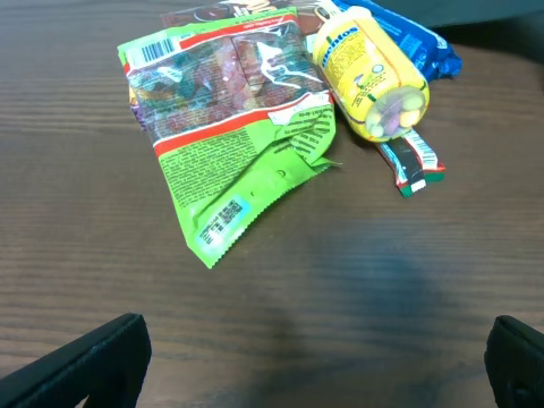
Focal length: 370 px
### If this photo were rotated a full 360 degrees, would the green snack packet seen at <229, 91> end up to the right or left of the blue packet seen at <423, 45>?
left

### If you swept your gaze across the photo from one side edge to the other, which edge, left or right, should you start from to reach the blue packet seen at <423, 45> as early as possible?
right

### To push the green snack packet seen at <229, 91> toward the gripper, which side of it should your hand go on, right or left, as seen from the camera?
left

